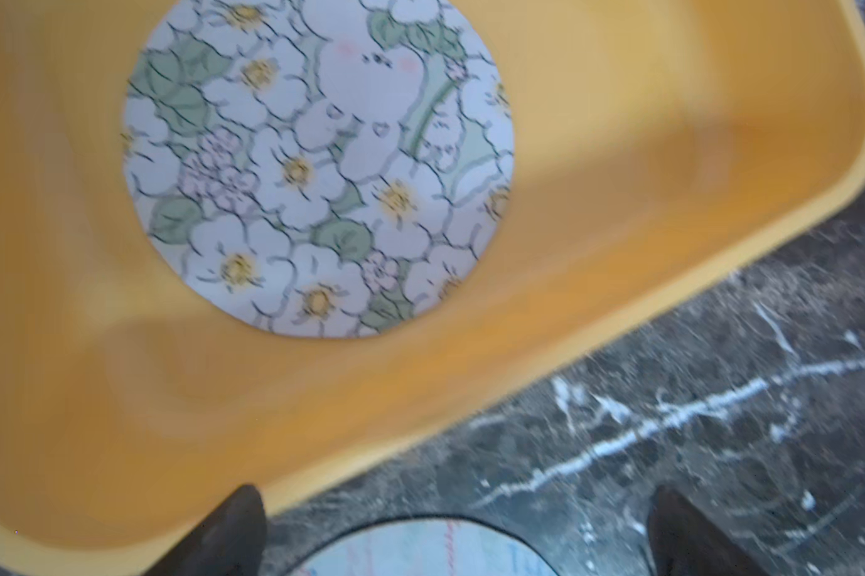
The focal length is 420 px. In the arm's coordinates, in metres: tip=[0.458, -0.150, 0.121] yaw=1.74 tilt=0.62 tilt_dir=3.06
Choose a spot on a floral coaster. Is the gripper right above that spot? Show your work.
Floral coaster: pixel (318, 123)
Going straight down, the gripper lands at: (419, 411)
Error right in the picture ≈ -0.048 m
Error up in the picture ≈ 0.126 m
Picture right, in the arm's axes = (cos(yaw), sin(yaw)) = (cos(1.74), sin(1.74)) = (-0.168, 0.986)
Picture up, in the arm's axes = (-sin(yaw), cos(yaw)) = (-0.986, -0.168)
Move = error right * picture right + error up * picture up = -0.048 * (-0.168, 0.986) + 0.126 * (-0.986, -0.168) = (-0.116, -0.068) m
Goal = tip + move = (0.458, -0.150) + (-0.116, -0.068) = (0.342, -0.218) m
Distance to move = sqrt((-0.116)^2 + (-0.068)^2) = 0.134 m
Lined up (within 0.02 m)? 0.134 >= 0.02, so no
